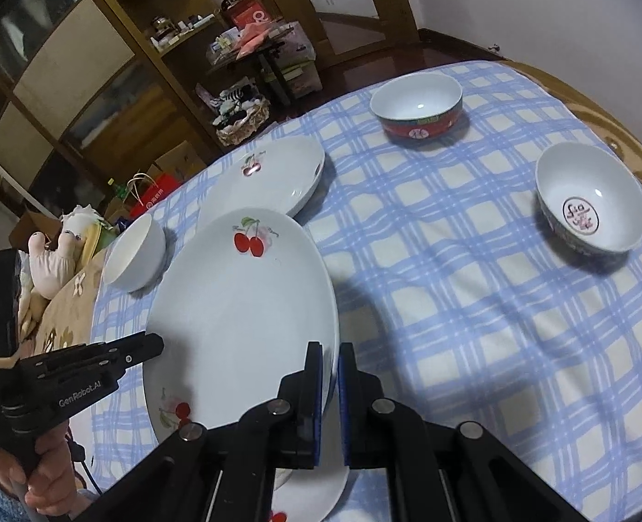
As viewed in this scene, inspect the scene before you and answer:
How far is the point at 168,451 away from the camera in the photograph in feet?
0.174

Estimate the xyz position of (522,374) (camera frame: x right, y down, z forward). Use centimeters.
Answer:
(14.4, 7.9, 15.4)

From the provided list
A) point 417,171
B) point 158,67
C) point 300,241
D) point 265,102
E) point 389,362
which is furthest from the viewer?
point 265,102

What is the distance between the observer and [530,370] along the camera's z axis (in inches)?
5.99

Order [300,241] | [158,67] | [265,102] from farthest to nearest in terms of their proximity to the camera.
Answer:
[265,102]
[158,67]
[300,241]

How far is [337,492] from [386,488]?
1.52 inches

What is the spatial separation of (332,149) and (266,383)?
0.299 metres

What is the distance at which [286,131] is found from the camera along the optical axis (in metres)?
0.417

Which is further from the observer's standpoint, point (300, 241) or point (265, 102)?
point (265, 102)

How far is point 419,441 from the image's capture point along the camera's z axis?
5.8cm

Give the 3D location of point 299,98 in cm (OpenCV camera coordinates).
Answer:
(-13.2, -97.0, 149.7)

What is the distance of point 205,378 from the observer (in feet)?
0.620

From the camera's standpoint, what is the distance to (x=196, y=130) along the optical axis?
1234mm

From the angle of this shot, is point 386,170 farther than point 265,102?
No

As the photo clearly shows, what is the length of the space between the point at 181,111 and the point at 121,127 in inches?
14.57

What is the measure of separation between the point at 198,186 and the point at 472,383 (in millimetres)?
475

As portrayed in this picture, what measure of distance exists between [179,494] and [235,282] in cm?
17.0

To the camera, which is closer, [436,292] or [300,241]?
[300,241]

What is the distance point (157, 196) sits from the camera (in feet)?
3.158

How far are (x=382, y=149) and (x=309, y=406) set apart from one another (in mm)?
311

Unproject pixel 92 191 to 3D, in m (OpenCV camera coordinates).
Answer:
(-1.375, -0.443, 1.269)

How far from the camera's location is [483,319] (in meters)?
0.183

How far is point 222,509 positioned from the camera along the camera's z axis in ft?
0.123
